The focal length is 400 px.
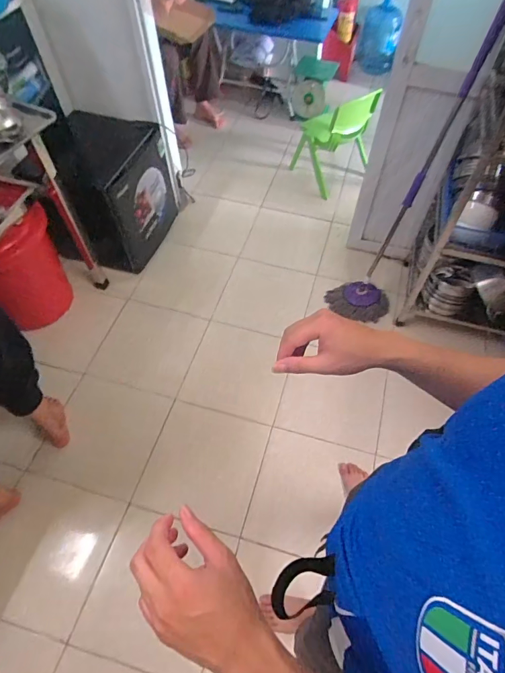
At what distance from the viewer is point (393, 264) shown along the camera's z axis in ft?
6.32

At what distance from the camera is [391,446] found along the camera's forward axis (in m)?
1.46

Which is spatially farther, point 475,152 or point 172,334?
point 172,334

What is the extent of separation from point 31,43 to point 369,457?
1.96 metres

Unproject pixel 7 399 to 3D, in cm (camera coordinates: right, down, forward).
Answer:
(-72.2, 18.9, 123.0)

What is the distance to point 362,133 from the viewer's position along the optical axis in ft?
7.42

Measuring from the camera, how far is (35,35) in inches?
61.50

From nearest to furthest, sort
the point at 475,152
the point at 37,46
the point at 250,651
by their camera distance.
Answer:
the point at 250,651 < the point at 475,152 < the point at 37,46

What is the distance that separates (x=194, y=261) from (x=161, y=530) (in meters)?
1.72

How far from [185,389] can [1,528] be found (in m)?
0.74

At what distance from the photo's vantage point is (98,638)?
3.929ft

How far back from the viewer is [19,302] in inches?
66.64

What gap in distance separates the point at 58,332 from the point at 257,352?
861 millimetres

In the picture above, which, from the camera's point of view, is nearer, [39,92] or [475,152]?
[475,152]

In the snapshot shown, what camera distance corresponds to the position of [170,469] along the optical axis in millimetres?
1459

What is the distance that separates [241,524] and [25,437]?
831 millimetres

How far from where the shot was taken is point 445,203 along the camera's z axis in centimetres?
152.3

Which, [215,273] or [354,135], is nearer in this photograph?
[215,273]

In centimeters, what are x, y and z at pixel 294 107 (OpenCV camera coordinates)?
(26.7, -143.3, 252.1)

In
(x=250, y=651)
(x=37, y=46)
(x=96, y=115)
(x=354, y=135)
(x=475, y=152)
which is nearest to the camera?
(x=250, y=651)

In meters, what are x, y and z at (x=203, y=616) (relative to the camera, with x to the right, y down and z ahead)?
(-0.039, 0.225, 0.324)

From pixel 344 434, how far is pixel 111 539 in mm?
871

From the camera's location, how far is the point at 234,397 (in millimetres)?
1617
